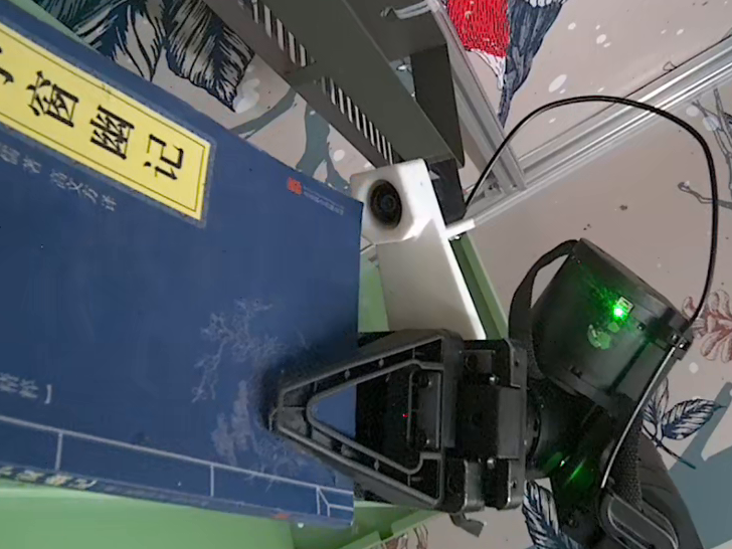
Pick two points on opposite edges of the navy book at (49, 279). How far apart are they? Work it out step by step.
Real size ≈ 12.1 cm
Endpoints: (15, 479), (89, 48)
Size in pixels = √((89 − 15)² + (479 − 48)²) = 437 px
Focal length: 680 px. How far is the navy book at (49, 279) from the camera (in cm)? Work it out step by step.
Distance = focal length × real size ÷ size in pixels = 680 × 12.1 ÷ 437 = 18.8 cm
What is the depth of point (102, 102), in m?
0.214
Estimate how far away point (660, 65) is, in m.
0.908
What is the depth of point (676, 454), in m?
0.827
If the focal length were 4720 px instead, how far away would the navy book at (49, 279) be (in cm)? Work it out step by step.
Distance = focal length × real size ÷ size in pixels = 4720 × 12.1 ÷ 437 = 130.7 cm
